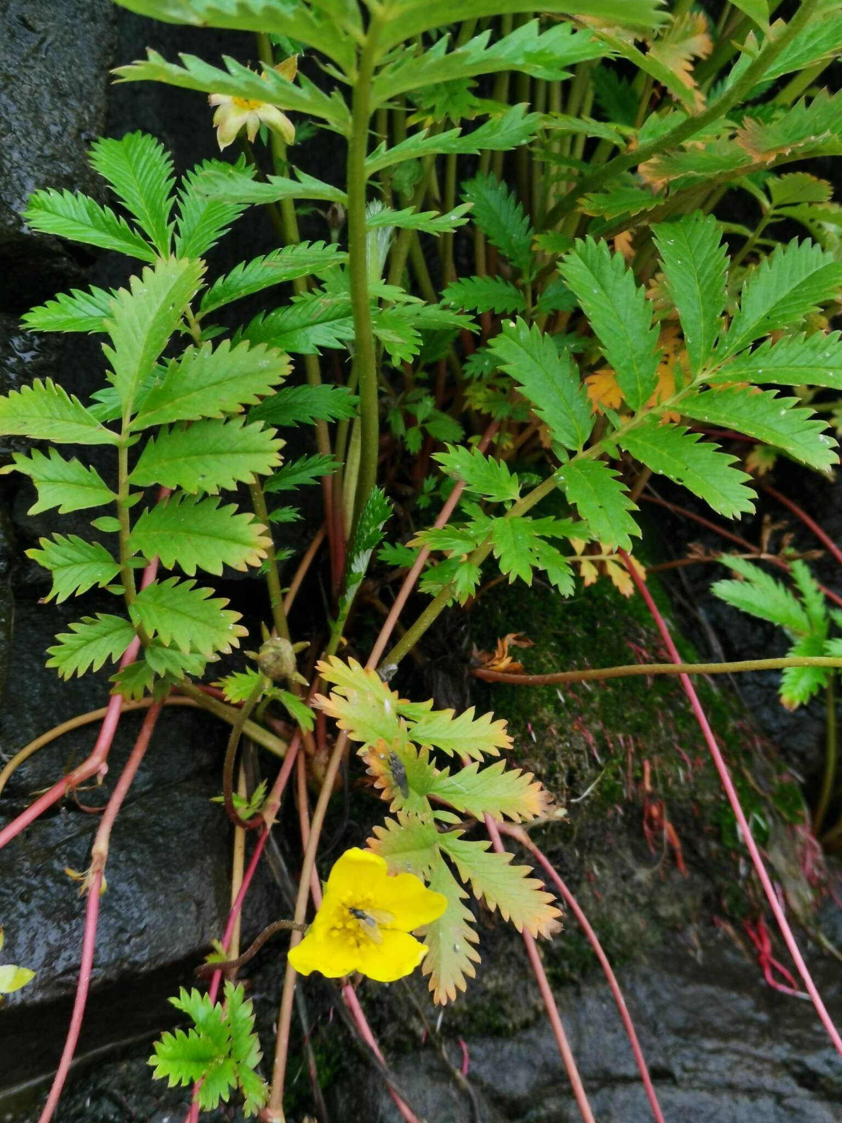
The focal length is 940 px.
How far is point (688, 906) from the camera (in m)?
0.235
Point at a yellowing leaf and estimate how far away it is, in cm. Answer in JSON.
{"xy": [449, 939], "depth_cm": 14.6}
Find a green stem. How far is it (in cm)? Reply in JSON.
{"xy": [360, 271], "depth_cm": 13.8}
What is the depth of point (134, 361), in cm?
14.1
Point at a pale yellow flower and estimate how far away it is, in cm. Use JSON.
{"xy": [251, 112], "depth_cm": 16.7}
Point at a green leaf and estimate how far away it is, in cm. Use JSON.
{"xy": [245, 77], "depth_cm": 11.6}
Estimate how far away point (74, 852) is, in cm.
18.8
